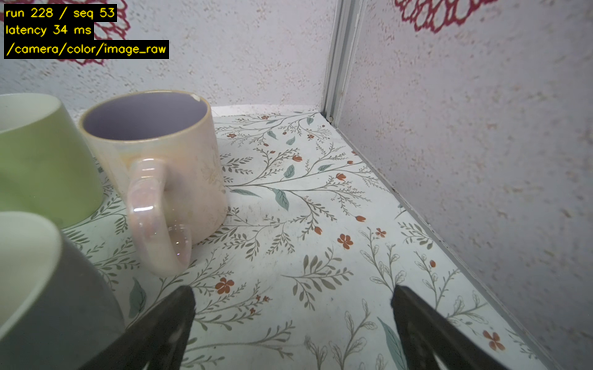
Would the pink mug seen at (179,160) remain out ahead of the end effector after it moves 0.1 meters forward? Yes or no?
no

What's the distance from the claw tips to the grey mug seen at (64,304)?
0.102 meters

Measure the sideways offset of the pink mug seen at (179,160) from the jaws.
0.082 meters to the left

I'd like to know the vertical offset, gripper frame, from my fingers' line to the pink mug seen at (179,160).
0.035 meters up

